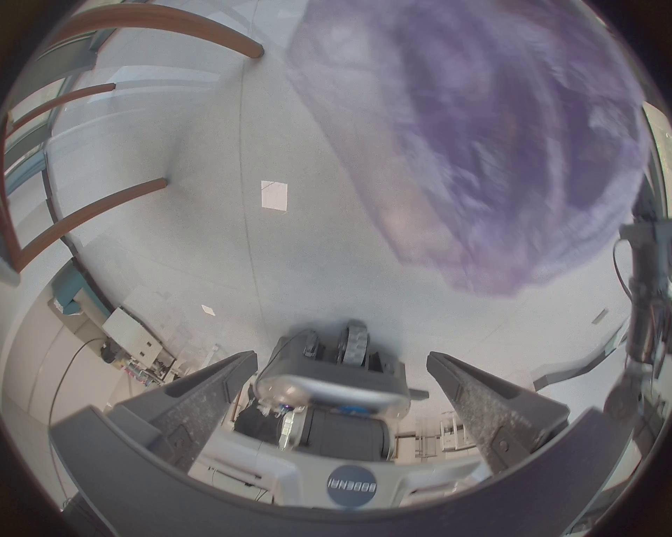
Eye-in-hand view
What's the camera's distance to the surface at (464, 120)? Use a full sentence. Answer: The surface at (464, 120) appears at a camera distance of 17.6cm.
What's the range from the camera to the surface at (474, 198)? Use a full sentence. Answer: The surface at (474, 198) lies at roughly 25.1cm from the camera.
Report the depth value at the surface at (342, 129). Use a full sentence. Answer: Seen from the camera, the surface at (342, 129) lies at a depth of 23.2cm.
Is the surface at (420, 182) nearer than 20cm to the camera or not? Yes or no? Answer: no
